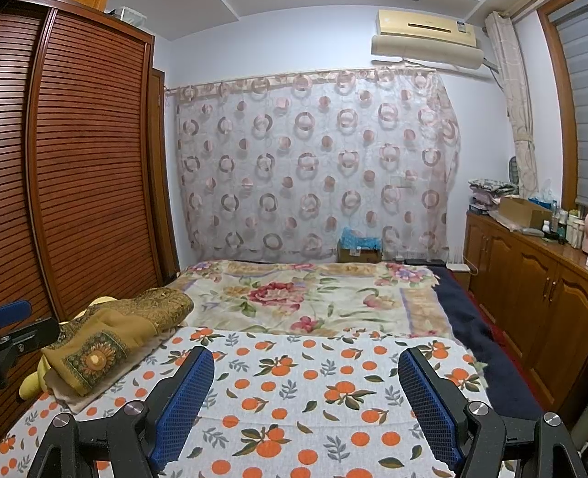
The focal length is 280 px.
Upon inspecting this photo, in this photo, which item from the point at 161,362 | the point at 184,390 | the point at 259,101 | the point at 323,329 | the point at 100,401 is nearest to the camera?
the point at 184,390

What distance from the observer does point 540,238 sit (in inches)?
44.36

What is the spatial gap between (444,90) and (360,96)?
2.145 ft

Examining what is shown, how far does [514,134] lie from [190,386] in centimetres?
225.6

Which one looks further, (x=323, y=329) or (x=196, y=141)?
(x=196, y=141)

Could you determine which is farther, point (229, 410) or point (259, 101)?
point (259, 101)

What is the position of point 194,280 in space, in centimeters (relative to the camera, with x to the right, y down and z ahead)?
(-48.7, 19.3, 132.2)

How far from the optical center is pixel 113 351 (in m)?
0.339

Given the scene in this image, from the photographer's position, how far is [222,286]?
1317 mm

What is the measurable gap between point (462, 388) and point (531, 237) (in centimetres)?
138.4

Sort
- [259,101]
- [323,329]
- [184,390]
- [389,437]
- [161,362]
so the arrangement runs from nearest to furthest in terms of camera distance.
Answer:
[184,390] → [389,437] → [161,362] → [323,329] → [259,101]

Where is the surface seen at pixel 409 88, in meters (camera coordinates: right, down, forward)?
(0.818, -1.137, 1.762)

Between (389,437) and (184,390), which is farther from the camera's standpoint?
(389,437)

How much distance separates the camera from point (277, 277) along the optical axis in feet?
4.501

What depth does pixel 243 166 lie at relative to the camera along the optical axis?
83.22 inches

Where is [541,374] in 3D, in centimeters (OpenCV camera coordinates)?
(118.9, 59.7, 85.3)

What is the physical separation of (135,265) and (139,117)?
2.395 feet

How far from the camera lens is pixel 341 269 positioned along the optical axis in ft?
4.637

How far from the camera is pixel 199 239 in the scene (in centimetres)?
230.4

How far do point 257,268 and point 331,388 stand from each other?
120.6 cm

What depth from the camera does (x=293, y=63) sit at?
188.1 cm

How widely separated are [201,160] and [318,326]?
1.738m

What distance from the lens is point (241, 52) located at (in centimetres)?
191.5
